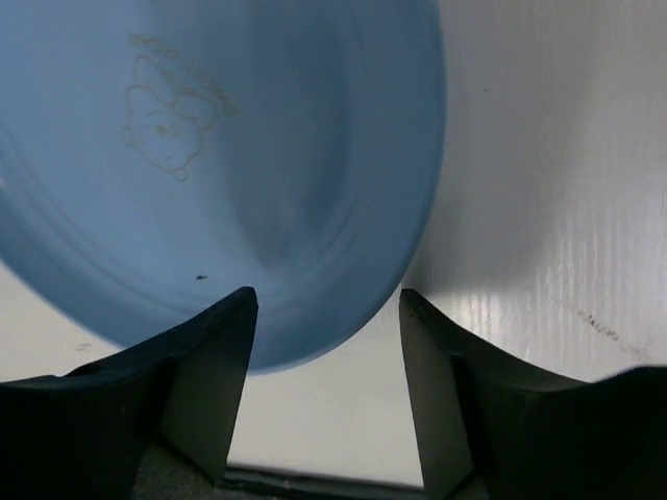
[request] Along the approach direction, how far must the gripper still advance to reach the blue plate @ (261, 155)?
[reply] 3.3 cm
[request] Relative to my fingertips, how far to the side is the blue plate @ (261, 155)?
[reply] left 2.3 cm
